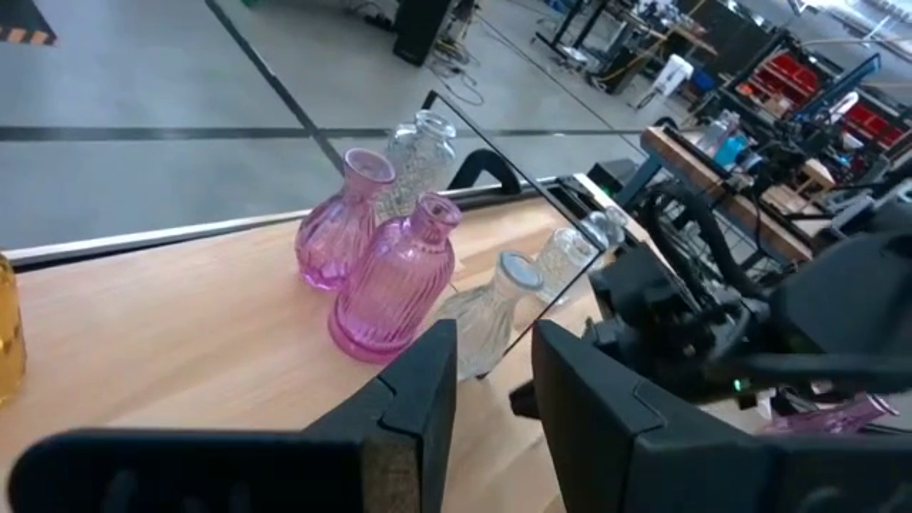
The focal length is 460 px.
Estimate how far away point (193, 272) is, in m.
0.321
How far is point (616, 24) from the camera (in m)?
5.547
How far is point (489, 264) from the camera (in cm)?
57.9
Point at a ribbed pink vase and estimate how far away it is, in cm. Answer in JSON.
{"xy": [396, 282], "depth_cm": 30.3}
